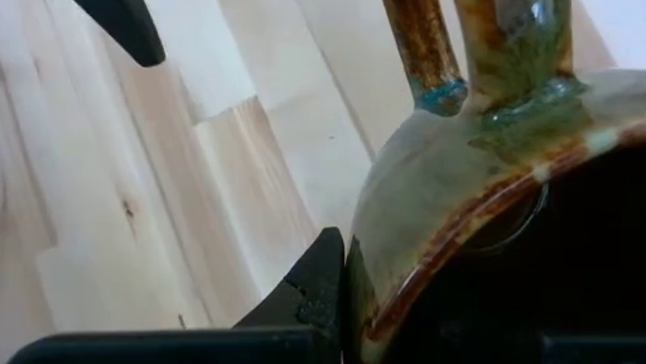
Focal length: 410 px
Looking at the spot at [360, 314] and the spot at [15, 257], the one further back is the spot at [15, 257].
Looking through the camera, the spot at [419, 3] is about 9 cm away.
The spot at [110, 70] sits 26 cm from the camera.
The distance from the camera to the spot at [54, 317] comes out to 25 cm.
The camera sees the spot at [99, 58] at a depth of 26 cm.
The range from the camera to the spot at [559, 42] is 7 cm.
